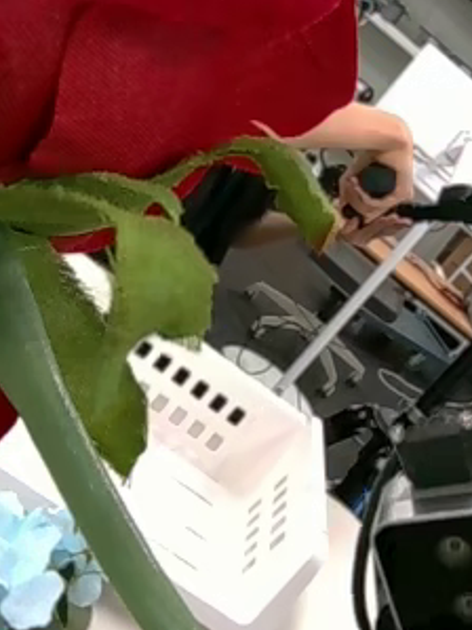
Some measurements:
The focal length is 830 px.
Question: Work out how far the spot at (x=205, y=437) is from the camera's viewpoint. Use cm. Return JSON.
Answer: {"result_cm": 92}

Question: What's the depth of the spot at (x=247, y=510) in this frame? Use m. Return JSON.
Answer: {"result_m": 0.87}

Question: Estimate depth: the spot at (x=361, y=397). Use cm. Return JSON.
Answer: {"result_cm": 387}

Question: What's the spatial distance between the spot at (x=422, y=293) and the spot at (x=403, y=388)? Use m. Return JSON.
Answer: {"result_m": 1.47}

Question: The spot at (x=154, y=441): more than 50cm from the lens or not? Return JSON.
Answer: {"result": true}

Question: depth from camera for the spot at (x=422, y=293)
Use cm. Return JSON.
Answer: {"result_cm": 297}

